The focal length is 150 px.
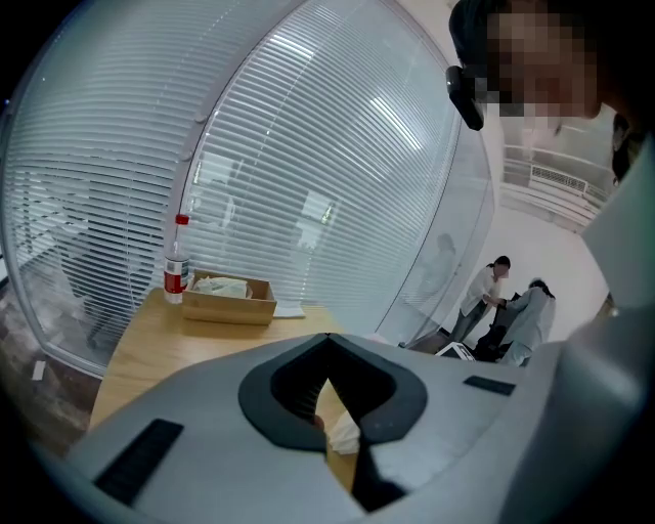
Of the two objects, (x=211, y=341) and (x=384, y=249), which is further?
(x=384, y=249)

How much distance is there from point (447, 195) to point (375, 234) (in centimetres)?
68.0

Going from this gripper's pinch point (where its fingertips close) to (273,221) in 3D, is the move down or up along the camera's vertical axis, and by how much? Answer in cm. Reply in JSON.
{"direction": "up", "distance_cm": 16.8}

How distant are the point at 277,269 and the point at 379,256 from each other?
0.460 meters

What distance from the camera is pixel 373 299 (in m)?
0.817

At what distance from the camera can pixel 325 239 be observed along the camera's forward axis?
0.541 metres

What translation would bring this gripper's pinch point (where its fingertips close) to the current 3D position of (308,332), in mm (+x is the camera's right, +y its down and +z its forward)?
(-66, 168, 337)

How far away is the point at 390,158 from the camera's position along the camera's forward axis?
0.531 metres

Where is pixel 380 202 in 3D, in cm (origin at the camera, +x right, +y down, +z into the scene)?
(21.5, -23.7, 58.9)

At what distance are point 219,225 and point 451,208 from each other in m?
1.320

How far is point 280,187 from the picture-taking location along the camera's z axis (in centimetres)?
40.8

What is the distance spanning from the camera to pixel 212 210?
0.345 m

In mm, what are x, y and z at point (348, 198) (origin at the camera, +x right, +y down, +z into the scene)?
(74, -219, 519)

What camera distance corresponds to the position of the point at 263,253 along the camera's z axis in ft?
1.495

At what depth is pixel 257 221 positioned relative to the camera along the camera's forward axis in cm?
41.4

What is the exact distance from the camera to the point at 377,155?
1.642 ft

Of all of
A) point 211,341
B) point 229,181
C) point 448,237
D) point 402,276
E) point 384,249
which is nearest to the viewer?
point 211,341

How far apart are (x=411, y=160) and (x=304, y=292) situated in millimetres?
750

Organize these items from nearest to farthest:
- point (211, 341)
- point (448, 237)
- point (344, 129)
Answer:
point (211, 341), point (344, 129), point (448, 237)

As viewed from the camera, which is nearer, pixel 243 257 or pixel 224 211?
pixel 224 211

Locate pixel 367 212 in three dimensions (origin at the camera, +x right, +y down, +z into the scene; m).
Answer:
(0.159, -0.188, 0.581)

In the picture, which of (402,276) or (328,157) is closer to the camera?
(328,157)

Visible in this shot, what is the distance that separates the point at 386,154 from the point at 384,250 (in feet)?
1.374

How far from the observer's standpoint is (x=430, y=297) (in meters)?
1.268

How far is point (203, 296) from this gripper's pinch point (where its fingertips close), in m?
0.338

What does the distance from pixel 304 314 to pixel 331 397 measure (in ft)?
0.966

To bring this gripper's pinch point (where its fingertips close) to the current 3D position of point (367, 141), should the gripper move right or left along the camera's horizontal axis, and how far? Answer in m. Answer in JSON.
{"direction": "right", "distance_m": 0.137}
